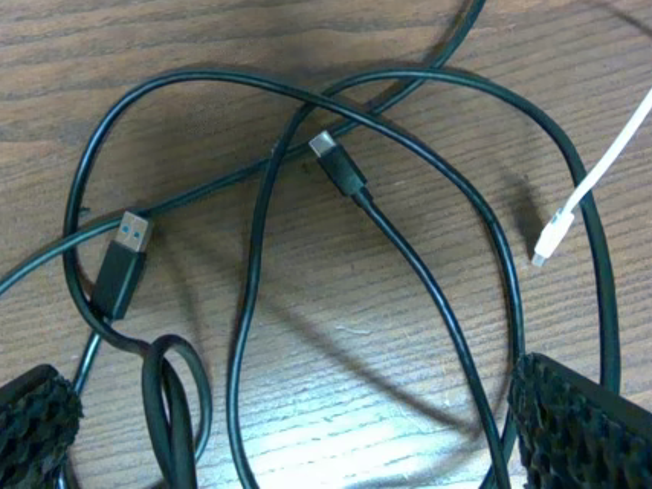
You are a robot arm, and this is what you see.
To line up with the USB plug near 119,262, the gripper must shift left.
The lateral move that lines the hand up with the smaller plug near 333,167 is 1.7 cm right.
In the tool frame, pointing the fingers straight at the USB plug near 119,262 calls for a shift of 6.1 cm left and 2.3 cm down.
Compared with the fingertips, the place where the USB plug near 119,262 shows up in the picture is higher.
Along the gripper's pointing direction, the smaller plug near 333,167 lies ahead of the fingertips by 10.0 cm.
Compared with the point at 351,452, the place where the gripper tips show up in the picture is higher.
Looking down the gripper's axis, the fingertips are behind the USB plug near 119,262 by 8.5 cm.
